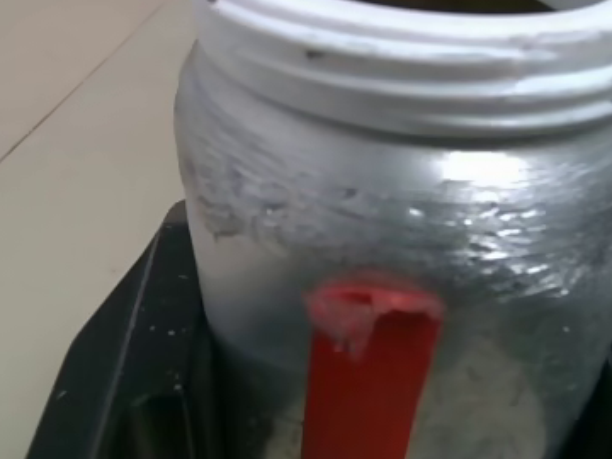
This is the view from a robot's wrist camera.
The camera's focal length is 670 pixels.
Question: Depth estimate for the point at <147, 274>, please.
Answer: 7.1 cm

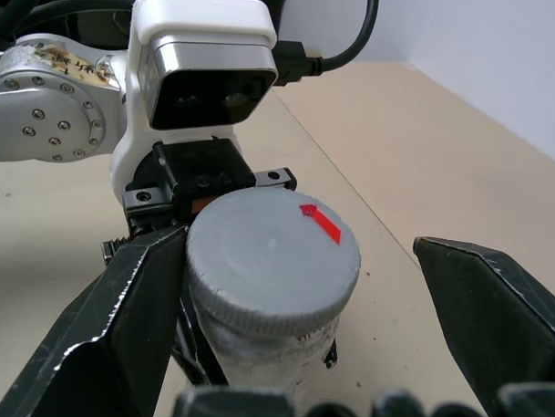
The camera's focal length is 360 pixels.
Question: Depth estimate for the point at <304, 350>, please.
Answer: 9.0 cm

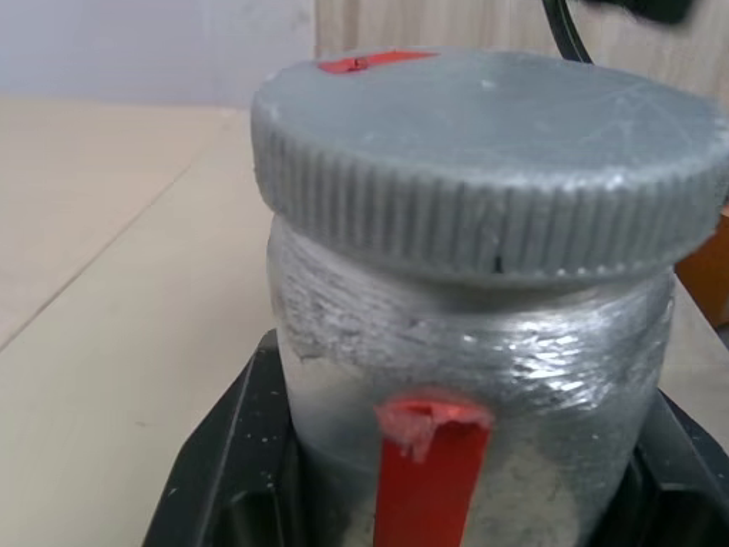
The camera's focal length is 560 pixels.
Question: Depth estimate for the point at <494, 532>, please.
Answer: 5.9 cm

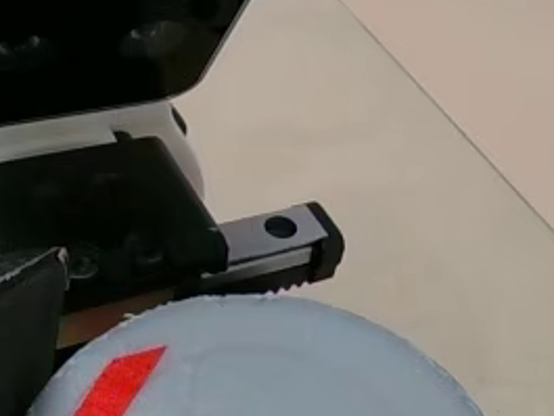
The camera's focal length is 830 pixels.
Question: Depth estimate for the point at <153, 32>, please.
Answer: 11.5 cm

